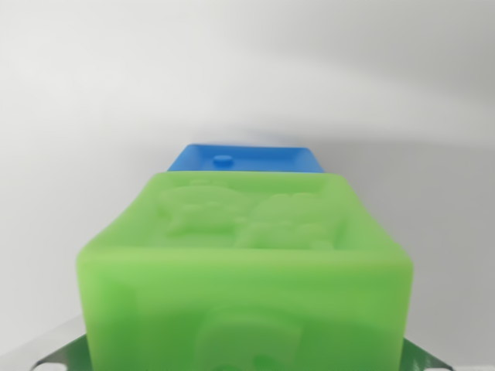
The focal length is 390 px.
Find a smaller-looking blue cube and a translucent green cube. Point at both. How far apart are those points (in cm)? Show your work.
Smaller-looking blue cube: pixel (198, 158), depth ≈ 15.5 cm
Translucent green cube: pixel (227, 270), depth ≈ 7.2 cm
Gap in the image plane ≈ 3.2 cm
Depth gap = 15.5 − 7.2 = 8.3 cm
Distance = √(gap in the image plane² + depth gap²) = √(3.2² + 8.3²) = 8.9 cm
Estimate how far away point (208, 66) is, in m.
0.159
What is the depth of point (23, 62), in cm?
15.9
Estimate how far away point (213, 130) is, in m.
0.167
